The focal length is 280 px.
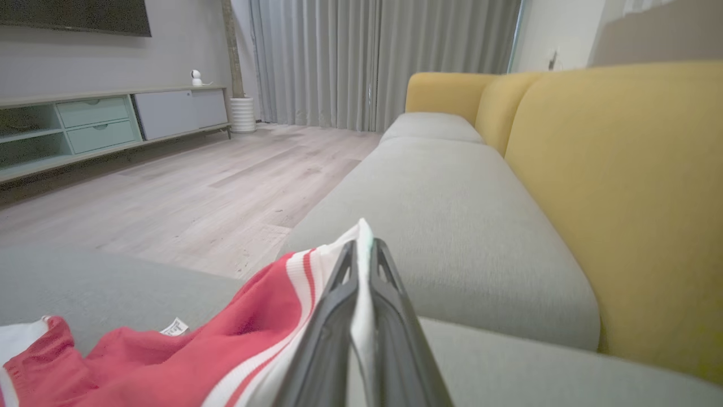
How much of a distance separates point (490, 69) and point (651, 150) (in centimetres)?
303.0

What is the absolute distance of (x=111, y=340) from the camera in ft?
0.783

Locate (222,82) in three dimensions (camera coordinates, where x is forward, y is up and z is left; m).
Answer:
(2.885, 1.513, 1.461)

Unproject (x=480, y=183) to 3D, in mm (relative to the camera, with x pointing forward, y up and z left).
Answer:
(742, 113, -317)

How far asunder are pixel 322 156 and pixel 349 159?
0.791ft

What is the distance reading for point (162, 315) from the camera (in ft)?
0.975

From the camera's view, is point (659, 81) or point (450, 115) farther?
point (450, 115)

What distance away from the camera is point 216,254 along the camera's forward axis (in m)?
1.052

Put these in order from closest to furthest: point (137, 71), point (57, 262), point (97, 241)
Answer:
1. point (57, 262)
2. point (97, 241)
3. point (137, 71)

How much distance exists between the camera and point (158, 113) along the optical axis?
78.72 inches

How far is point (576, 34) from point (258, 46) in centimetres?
326.6

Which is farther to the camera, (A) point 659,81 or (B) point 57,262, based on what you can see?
(A) point 659,81

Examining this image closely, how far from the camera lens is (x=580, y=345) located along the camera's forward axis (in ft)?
1.319

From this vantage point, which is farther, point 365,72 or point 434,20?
point 365,72

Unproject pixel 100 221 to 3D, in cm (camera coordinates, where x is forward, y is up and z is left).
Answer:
(124.2, 2.4, 120.3)

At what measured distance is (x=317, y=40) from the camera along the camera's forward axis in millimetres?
3162

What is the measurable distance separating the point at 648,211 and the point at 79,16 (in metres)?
2.822

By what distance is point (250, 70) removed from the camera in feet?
10.840

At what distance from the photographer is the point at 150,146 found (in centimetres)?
236.5

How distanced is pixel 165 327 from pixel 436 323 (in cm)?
29.2

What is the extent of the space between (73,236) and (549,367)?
164.5cm

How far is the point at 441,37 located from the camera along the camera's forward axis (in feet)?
9.373

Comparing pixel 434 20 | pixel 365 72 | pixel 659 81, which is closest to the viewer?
pixel 659 81
